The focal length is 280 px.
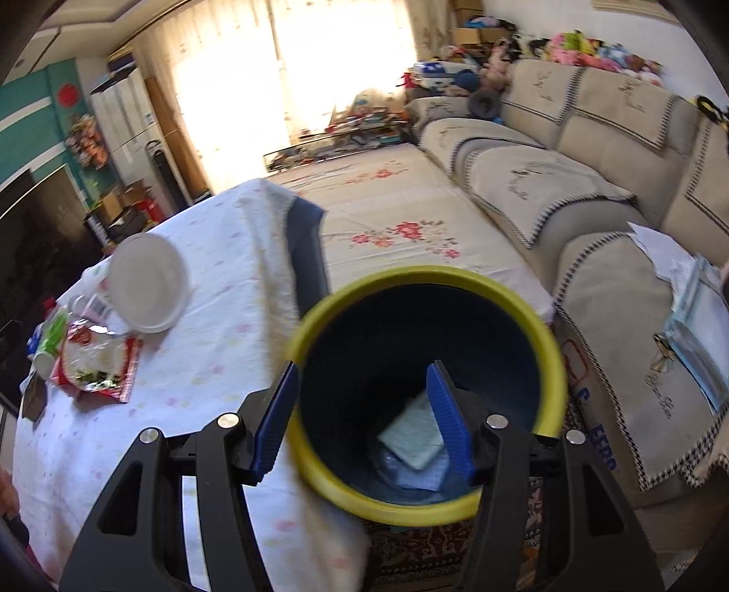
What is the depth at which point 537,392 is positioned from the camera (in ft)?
0.62

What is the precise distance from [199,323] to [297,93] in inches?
106.93

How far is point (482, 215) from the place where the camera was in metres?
1.17

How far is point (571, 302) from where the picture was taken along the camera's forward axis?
0.60 m

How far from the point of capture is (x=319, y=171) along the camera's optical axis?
201.3 centimetres

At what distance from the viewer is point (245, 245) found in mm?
283

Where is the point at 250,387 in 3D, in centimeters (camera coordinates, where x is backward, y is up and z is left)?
(-16.8, -6.0, 7.5)

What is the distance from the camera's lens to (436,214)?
48.90 inches

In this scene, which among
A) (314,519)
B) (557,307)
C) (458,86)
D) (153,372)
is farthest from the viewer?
(458,86)

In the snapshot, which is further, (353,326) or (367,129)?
(367,129)

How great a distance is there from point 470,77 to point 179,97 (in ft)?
8.64

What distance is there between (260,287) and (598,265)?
2.420ft

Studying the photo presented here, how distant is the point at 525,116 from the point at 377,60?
151.8 centimetres

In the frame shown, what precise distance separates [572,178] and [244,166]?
275.4 cm

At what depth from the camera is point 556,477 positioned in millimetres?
52

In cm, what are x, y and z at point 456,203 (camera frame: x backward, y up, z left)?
(-129.2, 46.2, -45.8)

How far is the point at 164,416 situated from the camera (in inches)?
6.30

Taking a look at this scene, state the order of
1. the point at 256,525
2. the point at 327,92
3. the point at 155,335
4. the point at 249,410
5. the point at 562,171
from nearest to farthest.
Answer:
the point at 249,410 < the point at 256,525 < the point at 155,335 < the point at 562,171 < the point at 327,92

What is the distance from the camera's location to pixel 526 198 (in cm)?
78.8

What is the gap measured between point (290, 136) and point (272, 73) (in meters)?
0.70

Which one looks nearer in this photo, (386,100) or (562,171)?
(562,171)

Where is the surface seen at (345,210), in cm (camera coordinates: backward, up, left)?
(-142.8, 44.7, 10.1)
